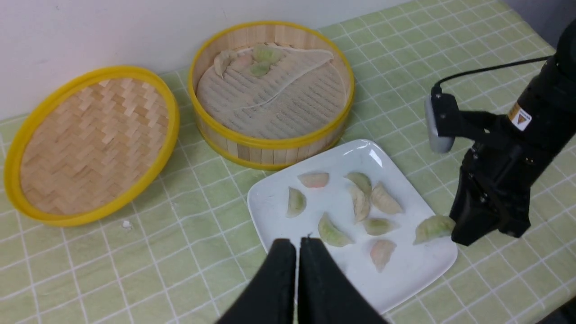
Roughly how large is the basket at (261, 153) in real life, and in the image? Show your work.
Actual size ≈ 25.3 cm
Opposite edges: (194, 111), (353, 75)
Apparent size = √((353 - 194)² + (111 - 75)²) = 163 px
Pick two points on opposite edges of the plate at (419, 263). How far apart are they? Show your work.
Actual size ≈ 23.8 cm
Opposite edges: (301, 161), (399, 304)
Apparent size = √((399 - 301)² + (304 - 161)²) = 173 px
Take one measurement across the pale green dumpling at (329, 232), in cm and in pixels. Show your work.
Actual size ≈ 4.7 cm
Opposite edges: (319, 221), (342, 246)
Apparent size = √((342 - 319)² + (246 - 221)²) = 34 px
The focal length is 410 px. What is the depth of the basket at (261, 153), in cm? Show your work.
Depth = focal length · actual size / apparent size = 410 · 25.3 / 163 = 63.6 cm
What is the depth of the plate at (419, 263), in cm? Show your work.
Depth = focal length · actual size / apparent size = 410 · 23.8 / 173 = 56.4 cm
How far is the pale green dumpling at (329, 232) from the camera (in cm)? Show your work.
Depth = focal length · actual size / apparent size = 410 · 4.7 / 34 = 56.7 cm
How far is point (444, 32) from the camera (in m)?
0.818
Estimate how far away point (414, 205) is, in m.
0.593
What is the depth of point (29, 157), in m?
0.603
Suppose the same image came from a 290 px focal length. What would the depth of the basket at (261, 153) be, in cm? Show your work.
Depth = focal length · actual size / apparent size = 290 · 25.3 / 163 = 45.0 cm
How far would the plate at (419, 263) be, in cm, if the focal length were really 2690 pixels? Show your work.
Depth = focal length · actual size / apparent size = 2690 · 23.8 / 173 = 370.1 cm
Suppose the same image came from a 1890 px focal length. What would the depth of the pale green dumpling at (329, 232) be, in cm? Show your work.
Depth = focal length · actual size / apparent size = 1890 · 4.7 / 34 = 261.3 cm
